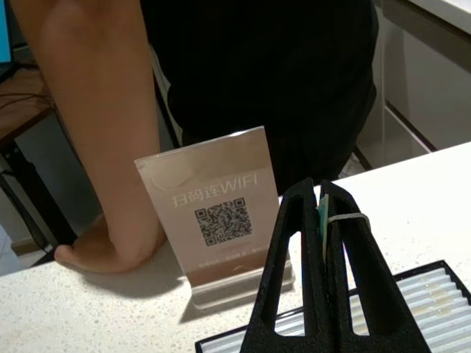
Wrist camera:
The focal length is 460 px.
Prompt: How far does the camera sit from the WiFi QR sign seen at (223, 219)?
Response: About 39.7 cm.

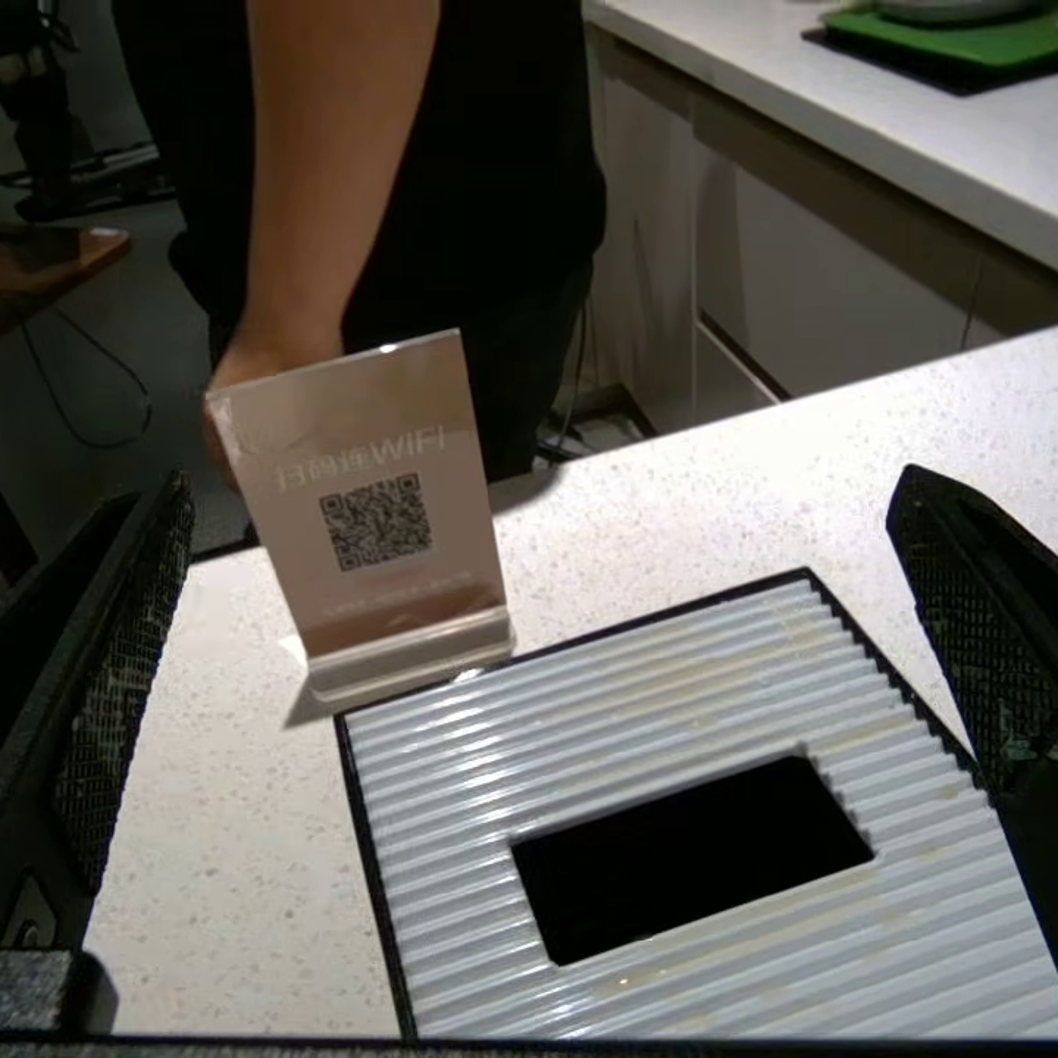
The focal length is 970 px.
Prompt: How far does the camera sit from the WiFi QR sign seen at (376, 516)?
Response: About 42.3 cm.

